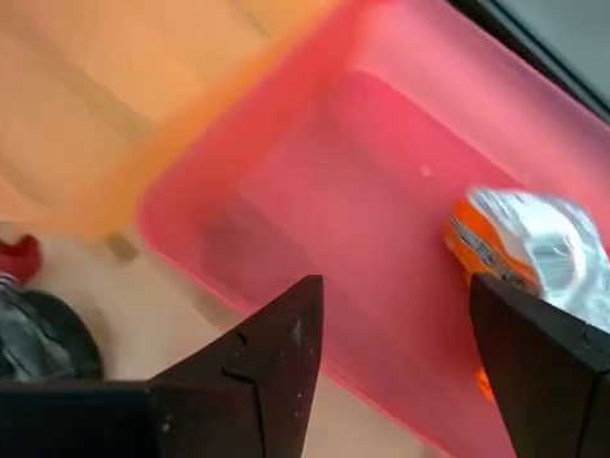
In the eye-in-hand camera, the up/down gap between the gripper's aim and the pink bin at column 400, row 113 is 2.9 centimetres up.
